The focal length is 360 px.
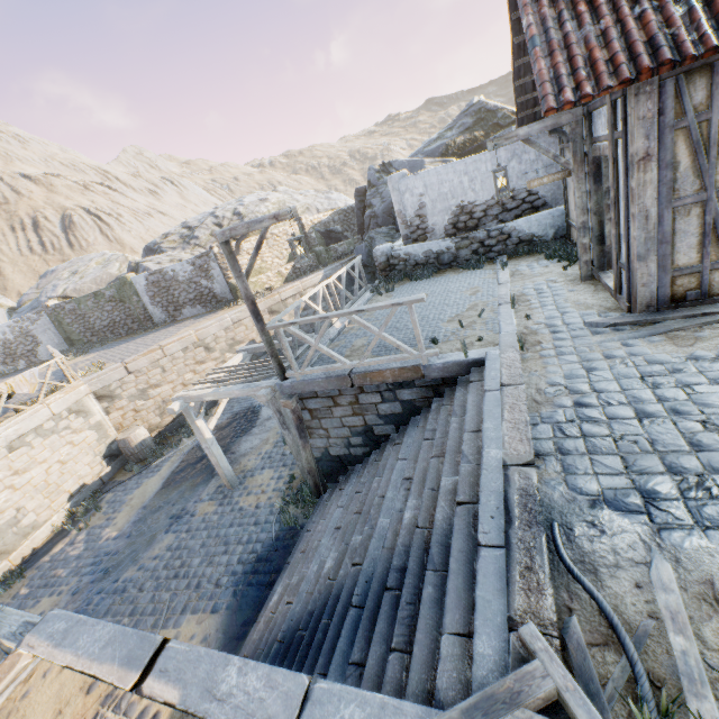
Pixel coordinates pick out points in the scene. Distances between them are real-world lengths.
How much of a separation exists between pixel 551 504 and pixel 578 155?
6.17 meters

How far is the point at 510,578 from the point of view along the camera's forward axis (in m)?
2.48

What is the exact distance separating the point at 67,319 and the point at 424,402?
82.5 ft

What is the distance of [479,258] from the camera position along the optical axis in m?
11.1

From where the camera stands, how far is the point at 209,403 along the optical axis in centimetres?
1600

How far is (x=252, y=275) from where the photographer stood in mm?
20578

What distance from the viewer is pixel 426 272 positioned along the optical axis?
1119cm

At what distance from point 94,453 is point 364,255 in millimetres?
15494

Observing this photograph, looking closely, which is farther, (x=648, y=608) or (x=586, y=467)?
(x=586, y=467)

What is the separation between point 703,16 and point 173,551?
1255 centimetres

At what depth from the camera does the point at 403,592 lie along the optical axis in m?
3.23

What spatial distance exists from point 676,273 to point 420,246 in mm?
7821

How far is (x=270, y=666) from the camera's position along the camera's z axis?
98.9 inches

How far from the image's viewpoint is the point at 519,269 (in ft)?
30.2

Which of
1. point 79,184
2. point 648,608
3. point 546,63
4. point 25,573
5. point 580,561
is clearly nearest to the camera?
point 648,608

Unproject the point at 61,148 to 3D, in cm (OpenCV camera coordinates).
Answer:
(-6077, -4292, 7325)

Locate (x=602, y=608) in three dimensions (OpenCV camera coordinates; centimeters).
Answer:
(147, 150, 217)

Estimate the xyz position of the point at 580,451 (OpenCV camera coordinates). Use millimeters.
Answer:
(2065, 857, 3363)

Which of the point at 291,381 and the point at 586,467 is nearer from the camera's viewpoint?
the point at 586,467

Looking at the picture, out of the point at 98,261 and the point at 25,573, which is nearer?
the point at 25,573

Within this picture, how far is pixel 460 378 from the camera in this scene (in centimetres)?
593

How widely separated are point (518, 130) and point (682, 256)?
11.2ft

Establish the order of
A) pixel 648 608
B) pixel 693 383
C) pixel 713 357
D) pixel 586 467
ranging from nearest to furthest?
pixel 648 608 → pixel 586 467 → pixel 693 383 → pixel 713 357
